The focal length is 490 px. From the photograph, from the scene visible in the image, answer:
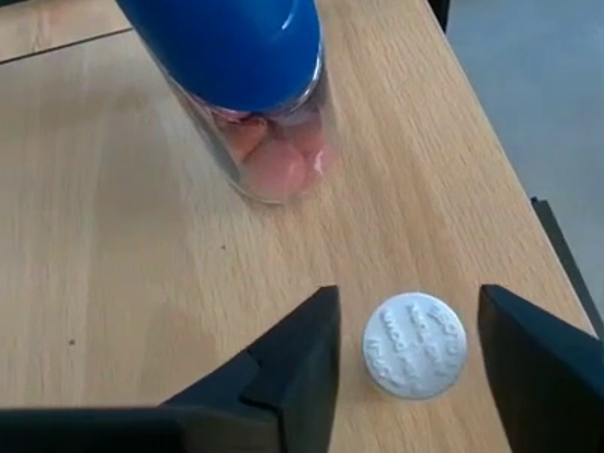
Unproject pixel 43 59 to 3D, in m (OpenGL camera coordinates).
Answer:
(-0.102, 0.067, -0.208)

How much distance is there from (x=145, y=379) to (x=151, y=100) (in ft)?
0.339

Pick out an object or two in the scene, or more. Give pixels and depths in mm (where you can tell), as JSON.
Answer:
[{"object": "blue-lidded jar", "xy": [233, 53], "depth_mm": 101}, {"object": "textured white plastic cap", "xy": [412, 345]}]

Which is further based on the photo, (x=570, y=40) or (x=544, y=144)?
(x=570, y=40)

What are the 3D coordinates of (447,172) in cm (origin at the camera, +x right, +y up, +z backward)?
(5.2, 1.9, -16.8)

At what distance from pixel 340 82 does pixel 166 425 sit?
0.171 meters

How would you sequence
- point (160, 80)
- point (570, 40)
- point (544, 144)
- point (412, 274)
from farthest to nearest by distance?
point (570, 40) → point (544, 144) → point (160, 80) → point (412, 274)

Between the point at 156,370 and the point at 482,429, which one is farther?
the point at 156,370

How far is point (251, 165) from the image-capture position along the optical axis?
13.5cm

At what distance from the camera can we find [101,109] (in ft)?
0.647

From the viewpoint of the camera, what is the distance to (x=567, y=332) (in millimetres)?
74

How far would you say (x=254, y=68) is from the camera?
0.338 ft

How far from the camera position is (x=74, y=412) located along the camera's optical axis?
0.039 metres

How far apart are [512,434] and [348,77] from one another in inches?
5.68

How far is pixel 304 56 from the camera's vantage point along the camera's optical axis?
0.105 metres

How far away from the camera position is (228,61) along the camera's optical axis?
0.335 feet

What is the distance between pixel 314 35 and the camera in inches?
4.18

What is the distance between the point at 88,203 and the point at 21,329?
0.046 metres
